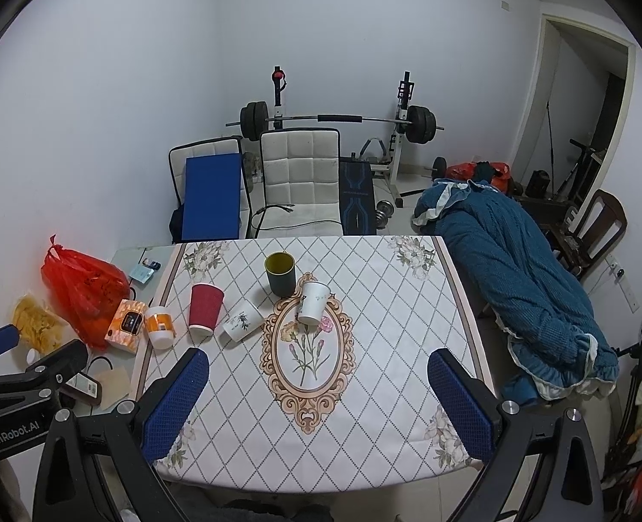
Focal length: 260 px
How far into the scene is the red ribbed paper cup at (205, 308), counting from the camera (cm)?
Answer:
61.1 cm
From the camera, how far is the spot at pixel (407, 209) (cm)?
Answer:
256.0 cm
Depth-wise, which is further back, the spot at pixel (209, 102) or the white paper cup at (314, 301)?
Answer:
the spot at pixel (209, 102)
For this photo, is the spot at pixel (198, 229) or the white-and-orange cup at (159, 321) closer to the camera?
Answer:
the white-and-orange cup at (159, 321)
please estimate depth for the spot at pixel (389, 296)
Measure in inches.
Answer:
28.3 in
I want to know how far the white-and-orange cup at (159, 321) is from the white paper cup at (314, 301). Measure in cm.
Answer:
41.1 cm
